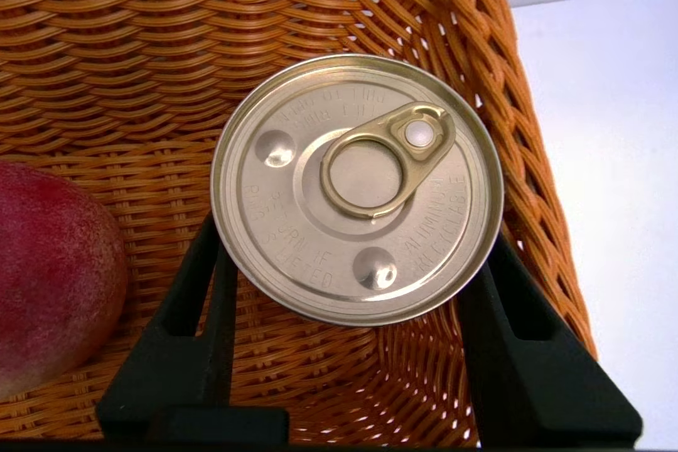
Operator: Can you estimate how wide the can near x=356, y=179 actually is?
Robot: 6.9 cm
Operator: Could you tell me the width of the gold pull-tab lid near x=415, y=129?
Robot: The gold pull-tab lid near x=415, y=129: about 1.9 cm.
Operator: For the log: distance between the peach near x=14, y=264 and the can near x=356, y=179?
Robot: I get 9.9 cm.
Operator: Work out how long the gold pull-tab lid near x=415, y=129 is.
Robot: Looks like 3.3 cm.
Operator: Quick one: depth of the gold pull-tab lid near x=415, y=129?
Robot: Roughly 9.5 cm.
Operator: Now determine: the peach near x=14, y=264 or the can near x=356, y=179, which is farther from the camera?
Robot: The peach sits farther back.
